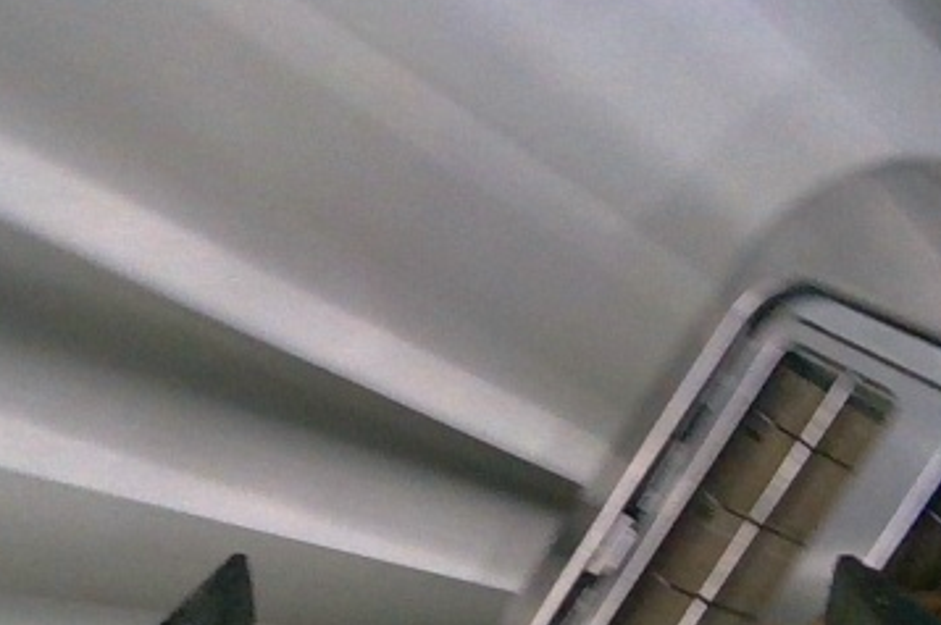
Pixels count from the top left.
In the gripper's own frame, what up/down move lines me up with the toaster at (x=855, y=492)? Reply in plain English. The TCP, moving up or down in the tool frame to center on the toaster at (x=855, y=492), needs to go 2.8 inches down.
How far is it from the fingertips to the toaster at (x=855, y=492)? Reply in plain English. Straight-line range from the fingertips to the toaster at (x=855, y=492): 6.0 inches.
